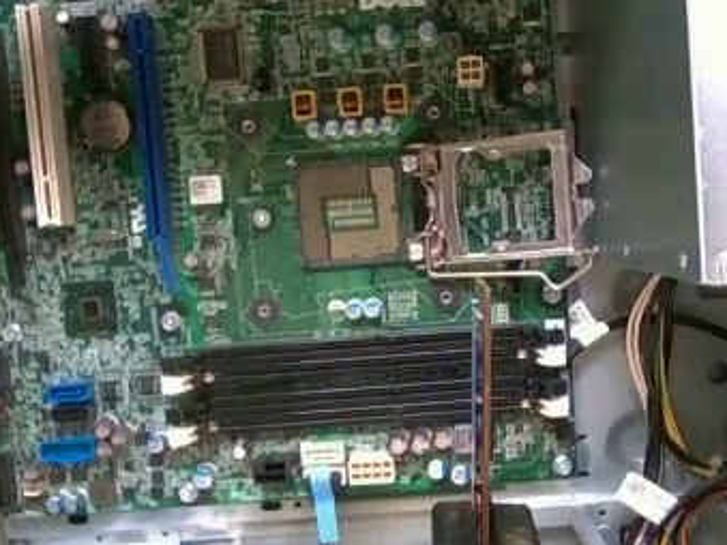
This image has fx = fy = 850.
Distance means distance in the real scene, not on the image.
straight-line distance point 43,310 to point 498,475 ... 7.9 inches
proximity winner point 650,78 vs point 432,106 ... point 650,78
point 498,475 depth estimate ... 13.9 inches
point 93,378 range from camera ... 14.2 inches
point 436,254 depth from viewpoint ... 13.5 inches
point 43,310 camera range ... 14.2 inches
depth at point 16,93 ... 13.8 inches
